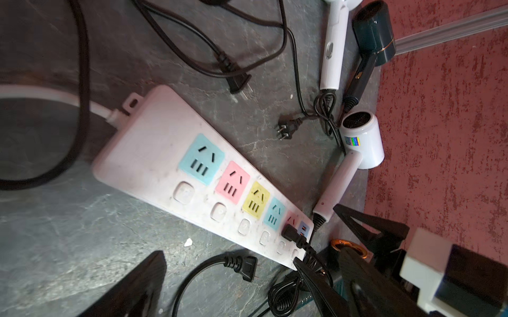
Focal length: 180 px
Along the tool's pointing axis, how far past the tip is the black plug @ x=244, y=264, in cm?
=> 8.4 centimeters
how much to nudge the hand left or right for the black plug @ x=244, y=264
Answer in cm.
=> 1.0 centimeters to the left
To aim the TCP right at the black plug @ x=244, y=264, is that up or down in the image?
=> Down
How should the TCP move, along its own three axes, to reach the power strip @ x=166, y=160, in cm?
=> 6.8 centimeters to the left, 2.2 centimeters up and 6.3 centimeters forward
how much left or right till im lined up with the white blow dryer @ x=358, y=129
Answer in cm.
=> 21.7 centimeters to the right
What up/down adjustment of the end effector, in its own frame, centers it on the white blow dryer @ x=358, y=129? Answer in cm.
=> 2.8 centimeters down
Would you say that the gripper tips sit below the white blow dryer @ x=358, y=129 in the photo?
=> Yes
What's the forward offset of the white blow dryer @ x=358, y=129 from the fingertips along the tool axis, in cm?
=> 28.5 centimeters
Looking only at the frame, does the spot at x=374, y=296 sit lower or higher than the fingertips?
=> Lower
